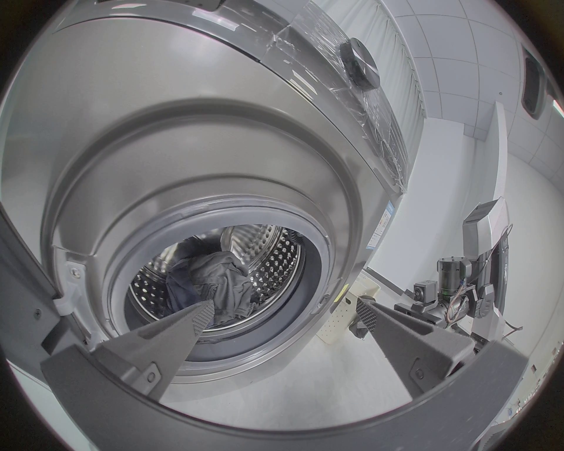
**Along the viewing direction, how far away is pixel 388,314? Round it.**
Approximately 0.07 metres

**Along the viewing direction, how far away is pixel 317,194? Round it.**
Approximately 0.17 metres

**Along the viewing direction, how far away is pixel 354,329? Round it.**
Approximately 0.60 metres

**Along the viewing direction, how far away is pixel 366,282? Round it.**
Approximately 0.91 metres

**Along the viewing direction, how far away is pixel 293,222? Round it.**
Approximately 0.16 metres

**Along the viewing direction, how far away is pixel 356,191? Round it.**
Approximately 0.19 metres

